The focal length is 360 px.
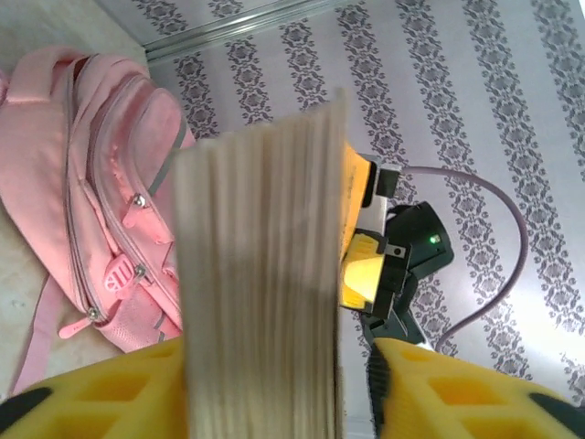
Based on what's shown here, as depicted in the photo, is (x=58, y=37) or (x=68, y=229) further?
(x=58, y=37)

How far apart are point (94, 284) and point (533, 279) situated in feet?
2.710

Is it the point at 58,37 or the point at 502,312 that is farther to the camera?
the point at 502,312

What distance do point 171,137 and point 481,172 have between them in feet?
2.124

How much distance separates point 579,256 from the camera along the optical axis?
29.51 inches

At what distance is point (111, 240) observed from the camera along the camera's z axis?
1.293 ft

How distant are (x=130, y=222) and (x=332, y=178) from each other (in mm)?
390

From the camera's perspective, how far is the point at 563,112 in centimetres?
75.7

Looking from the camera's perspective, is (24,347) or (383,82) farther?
(383,82)

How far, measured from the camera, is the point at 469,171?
0.779 meters

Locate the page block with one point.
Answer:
(260, 275)

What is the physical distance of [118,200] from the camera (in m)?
0.392

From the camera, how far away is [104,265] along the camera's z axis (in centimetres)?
38.8

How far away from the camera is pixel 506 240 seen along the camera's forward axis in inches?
30.24

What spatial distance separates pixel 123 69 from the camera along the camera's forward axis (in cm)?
44.1

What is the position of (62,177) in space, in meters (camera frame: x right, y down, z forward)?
(-0.226, -0.045, 0.359)

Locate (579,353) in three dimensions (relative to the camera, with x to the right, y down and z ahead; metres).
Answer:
(0.614, 0.275, 0.747)

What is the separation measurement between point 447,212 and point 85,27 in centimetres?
76.7
